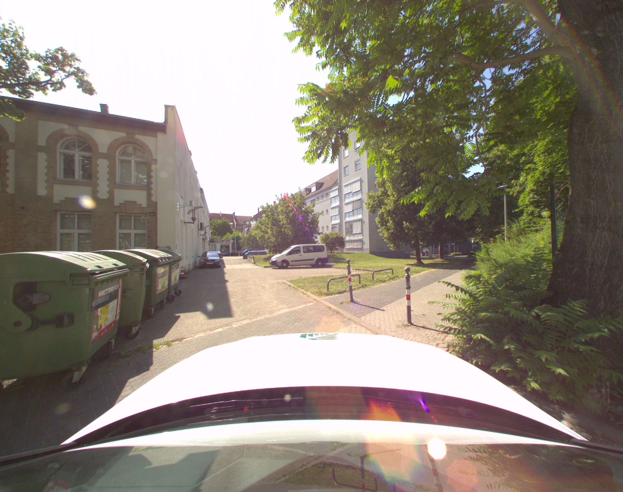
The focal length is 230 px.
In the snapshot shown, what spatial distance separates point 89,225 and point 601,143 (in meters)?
16.6

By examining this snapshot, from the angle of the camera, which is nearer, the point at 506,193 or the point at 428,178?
the point at 506,193

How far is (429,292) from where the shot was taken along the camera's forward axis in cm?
698

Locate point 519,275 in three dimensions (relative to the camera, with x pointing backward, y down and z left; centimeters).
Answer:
(-276, 37, -241)

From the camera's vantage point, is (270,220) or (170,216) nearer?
(170,216)

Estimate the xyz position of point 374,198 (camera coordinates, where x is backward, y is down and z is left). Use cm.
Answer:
(-2016, -396, -505)

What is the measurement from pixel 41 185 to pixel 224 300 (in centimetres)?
1077

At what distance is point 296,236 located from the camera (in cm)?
2759

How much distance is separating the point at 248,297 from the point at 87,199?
999 centimetres

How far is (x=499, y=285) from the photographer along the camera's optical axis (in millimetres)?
3184

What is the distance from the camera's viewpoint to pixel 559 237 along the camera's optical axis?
2619 millimetres

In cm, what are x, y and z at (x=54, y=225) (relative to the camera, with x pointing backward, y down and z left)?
(-1031, -84, 1155)

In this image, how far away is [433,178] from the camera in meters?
3.71

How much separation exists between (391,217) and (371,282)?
10476mm

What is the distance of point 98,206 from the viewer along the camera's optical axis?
10.8 metres

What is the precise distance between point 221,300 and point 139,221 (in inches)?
349

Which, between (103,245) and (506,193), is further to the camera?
(103,245)

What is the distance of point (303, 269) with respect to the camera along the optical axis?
1680 cm

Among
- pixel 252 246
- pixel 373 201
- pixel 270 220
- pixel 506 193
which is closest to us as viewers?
pixel 506 193

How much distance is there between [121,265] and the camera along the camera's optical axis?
341cm

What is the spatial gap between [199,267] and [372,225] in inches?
939

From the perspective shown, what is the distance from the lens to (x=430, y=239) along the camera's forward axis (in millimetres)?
16883

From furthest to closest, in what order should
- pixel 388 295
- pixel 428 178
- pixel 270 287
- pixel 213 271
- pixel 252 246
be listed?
pixel 252 246, pixel 213 271, pixel 270 287, pixel 388 295, pixel 428 178
